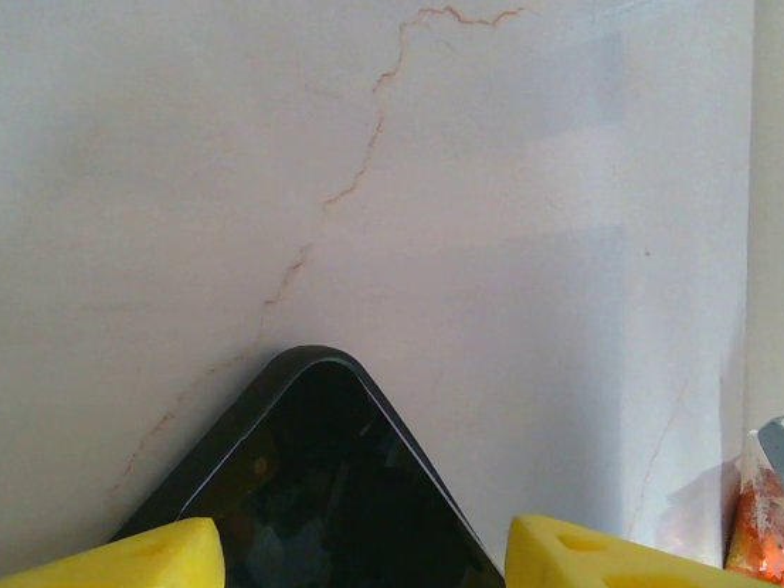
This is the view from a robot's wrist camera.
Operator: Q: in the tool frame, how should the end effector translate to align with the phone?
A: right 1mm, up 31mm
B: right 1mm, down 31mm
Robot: B: right 1mm, down 31mm
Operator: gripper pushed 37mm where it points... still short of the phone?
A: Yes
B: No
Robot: B: No
